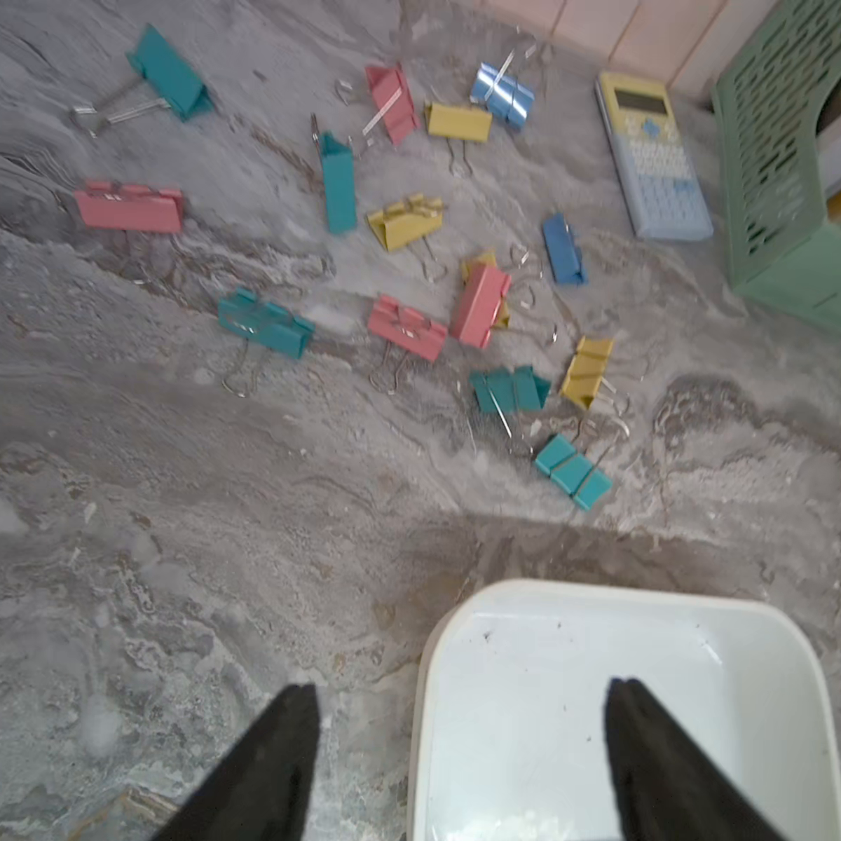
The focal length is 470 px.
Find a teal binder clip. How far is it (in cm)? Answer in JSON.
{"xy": [335, 153], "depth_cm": 28.4}
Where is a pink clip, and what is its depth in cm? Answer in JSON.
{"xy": [130, 208], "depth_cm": 27.4}
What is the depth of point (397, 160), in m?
0.359
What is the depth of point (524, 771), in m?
0.270
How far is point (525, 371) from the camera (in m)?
0.285
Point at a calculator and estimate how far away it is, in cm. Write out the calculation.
Location: (666, 205)
Edge pixels: (630, 75), (676, 239)
Size in pixels = √((676 - 630)² + (239 - 75)²) = 170 px
Actual size ≈ 16.4 cm
Distance from the camera = focal length · actual size / size in pixels = 470 · 16.4 / 170 = 45.3 cm
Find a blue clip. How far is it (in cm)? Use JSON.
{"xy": [251, 319], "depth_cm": 27.8}
